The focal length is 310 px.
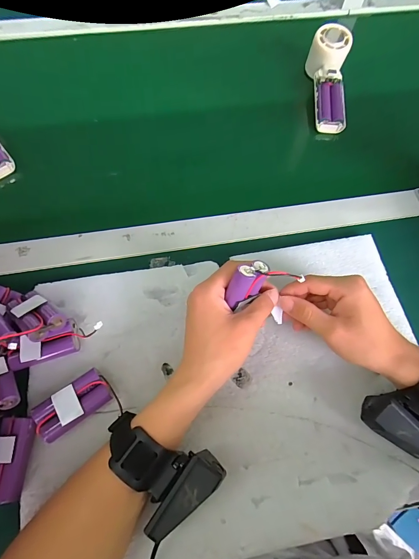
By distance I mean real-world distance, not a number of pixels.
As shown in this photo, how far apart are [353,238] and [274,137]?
0.33 meters

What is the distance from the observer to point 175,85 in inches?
25.03

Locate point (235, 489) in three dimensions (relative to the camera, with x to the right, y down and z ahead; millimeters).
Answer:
(23, 190, 285)

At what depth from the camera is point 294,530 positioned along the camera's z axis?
27.3 centimetres

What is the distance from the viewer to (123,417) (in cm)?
27.4

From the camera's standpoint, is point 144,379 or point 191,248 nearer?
point 144,379

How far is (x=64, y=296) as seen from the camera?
1.142ft

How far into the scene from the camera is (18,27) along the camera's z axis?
0.53 metres

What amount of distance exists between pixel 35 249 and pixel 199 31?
1.730ft

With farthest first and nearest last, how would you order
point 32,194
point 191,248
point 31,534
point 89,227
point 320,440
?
point 89,227
point 32,194
point 191,248
point 320,440
point 31,534

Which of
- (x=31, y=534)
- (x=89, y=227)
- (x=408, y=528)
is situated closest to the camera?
(x=31, y=534)

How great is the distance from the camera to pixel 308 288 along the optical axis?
0.30m

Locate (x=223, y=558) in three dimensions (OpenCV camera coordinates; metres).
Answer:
(0.012, 0.240, 0.270)

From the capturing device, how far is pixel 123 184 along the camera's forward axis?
657mm

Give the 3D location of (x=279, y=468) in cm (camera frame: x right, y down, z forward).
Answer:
(6.5, 17.6, 29.2)

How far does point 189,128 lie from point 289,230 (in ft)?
1.24

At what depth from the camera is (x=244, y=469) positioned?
29.2cm

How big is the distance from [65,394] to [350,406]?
275 millimetres

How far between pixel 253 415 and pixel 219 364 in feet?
0.29

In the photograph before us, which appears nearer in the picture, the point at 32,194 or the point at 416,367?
the point at 416,367

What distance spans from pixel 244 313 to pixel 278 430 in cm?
12.5

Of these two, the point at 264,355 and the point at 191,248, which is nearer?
the point at 264,355

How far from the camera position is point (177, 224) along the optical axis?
1.317 ft
